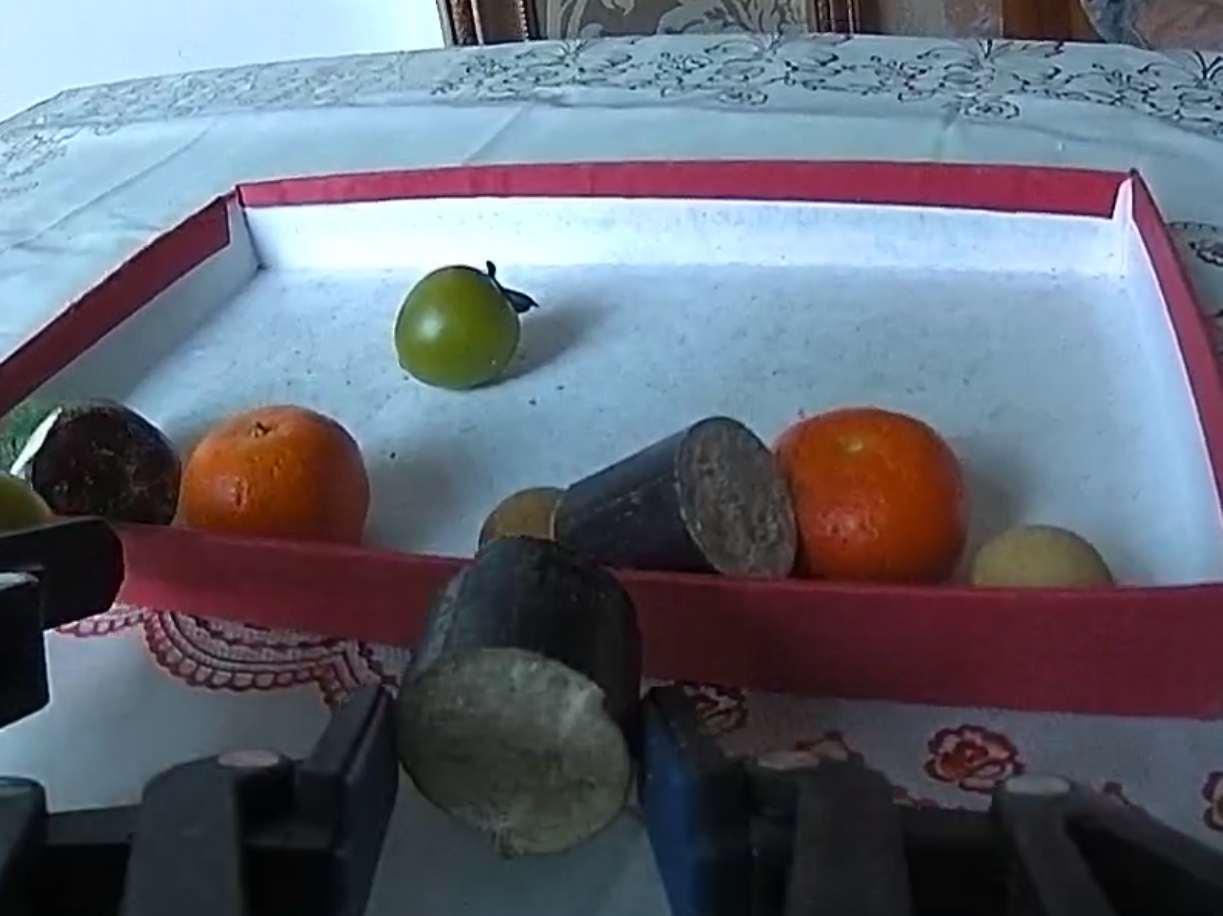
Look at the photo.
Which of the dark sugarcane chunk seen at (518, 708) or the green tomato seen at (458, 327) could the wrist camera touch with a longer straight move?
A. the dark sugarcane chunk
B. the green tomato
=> B
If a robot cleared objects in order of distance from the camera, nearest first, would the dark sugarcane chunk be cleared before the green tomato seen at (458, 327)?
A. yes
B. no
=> A
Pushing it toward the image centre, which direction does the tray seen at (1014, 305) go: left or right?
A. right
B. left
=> B
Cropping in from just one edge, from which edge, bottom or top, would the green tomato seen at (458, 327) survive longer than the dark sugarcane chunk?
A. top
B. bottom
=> B
